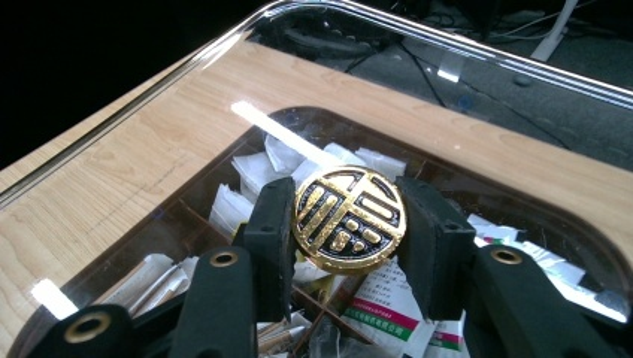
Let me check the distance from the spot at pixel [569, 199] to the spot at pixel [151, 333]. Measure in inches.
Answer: ~12.5 in
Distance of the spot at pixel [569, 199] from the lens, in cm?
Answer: ~26.8 cm
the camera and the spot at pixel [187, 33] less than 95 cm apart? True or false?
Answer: False
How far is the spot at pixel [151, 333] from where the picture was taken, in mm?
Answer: ~61 mm
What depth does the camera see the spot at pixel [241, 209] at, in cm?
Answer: ~22.6 cm
